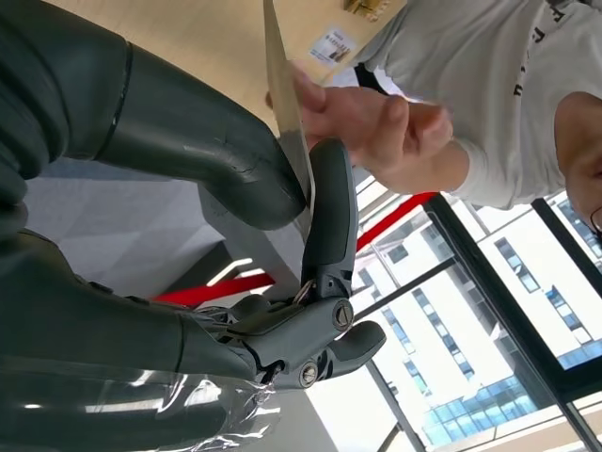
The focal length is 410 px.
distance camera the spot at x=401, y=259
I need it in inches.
I'd say 155.7 inches.

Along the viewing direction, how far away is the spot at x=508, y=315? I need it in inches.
Estimated at 127.2 inches.

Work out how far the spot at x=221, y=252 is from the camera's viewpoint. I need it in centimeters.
It's about 337.0 centimeters away.

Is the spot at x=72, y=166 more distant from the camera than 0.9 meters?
yes

